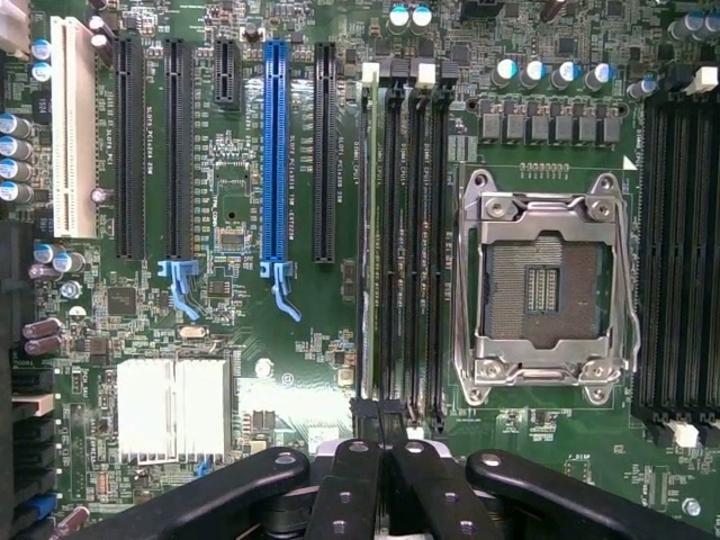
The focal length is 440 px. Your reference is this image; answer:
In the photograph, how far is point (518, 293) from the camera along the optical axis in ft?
0.633

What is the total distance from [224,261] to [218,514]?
0.125 meters

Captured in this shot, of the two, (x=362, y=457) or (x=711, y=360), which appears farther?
(x=711, y=360)

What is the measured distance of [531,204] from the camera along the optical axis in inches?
7.48

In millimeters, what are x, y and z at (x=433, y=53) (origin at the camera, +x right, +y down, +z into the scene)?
(32, -96, 190)

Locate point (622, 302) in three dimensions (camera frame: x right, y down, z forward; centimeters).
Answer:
(11.7, 1.2, 19.5)

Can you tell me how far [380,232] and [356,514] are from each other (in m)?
0.130

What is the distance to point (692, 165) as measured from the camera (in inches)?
7.62

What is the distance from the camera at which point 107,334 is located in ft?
0.629

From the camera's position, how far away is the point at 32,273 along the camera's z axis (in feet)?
0.582

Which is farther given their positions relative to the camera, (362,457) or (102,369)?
(102,369)

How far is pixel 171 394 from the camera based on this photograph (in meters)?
0.183

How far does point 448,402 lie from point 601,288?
3.32 inches

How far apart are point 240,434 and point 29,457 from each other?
0.286 feet

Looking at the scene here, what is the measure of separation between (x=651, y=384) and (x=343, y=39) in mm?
204

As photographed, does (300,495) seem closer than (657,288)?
Yes

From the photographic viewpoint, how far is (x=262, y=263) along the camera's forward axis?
0.181 m

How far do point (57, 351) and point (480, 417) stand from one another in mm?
189

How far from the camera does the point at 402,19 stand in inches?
7.14

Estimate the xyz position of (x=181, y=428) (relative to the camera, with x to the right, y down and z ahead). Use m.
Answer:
(-0.074, 0.064, 0.184)

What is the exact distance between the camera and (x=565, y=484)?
3.60 inches
